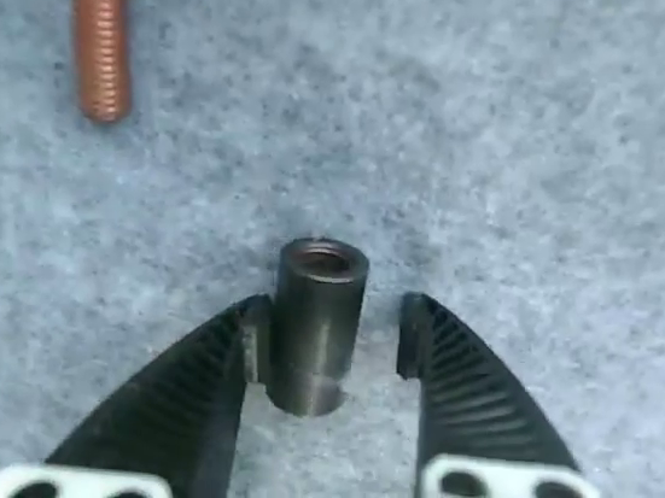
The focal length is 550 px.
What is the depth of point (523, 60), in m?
0.10
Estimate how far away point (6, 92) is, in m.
0.10
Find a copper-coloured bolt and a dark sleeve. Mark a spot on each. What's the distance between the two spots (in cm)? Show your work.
Copper-coloured bolt: pixel (100, 40), depth ~ 9.2 cm
Dark sleeve: pixel (310, 341), depth ~ 10.3 cm
Offset across the image ~ 6.4 cm
Depth offset = 10.3 - 9.2 = 1.1 cm
Distance = sqrt(offset across the image**2 + depth offset**2) = sqrt(6.4**2 + 1.1**2) = 6.5 cm
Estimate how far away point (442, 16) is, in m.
0.10
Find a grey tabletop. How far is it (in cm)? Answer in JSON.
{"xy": [549, 100], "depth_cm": 10.4}
